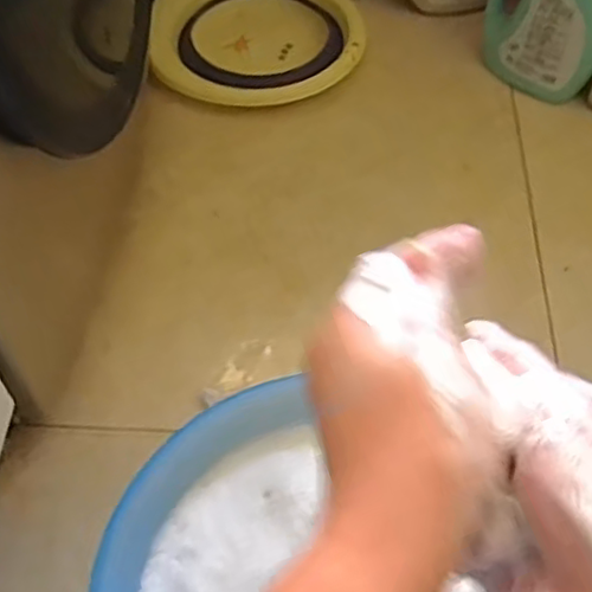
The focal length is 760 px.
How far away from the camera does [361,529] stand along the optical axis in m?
0.211

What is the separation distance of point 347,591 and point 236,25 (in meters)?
1.037

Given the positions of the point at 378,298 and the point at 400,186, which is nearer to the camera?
the point at 378,298

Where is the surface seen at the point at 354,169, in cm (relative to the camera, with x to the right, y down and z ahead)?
(7.8, -16.8, 101.2)

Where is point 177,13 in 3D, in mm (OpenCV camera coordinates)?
(-171, -405, 1093)

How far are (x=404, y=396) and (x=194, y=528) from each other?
0.457 metres

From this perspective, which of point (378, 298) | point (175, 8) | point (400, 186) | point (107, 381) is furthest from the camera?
point (175, 8)

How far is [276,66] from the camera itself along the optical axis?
1.101 metres

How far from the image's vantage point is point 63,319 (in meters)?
0.800

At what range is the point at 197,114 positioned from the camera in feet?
3.404

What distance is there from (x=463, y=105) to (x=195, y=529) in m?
0.696

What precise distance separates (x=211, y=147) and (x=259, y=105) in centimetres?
9.8

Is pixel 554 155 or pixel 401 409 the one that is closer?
pixel 401 409

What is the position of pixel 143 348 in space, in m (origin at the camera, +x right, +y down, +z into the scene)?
(-0.162, 0.056, 0.815)

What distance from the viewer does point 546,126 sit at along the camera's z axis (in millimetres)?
1040

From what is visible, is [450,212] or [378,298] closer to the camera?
[378,298]

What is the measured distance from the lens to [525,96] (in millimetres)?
1078

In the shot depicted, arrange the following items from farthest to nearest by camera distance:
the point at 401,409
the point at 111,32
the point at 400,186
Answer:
the point at 400,186 > the point at 111,32 > the point at 401,409

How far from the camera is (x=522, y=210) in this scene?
958mm

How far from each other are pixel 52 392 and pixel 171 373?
11.9cm

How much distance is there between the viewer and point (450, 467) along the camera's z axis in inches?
8.49

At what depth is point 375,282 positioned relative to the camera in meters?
0.264

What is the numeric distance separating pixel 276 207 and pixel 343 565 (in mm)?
779
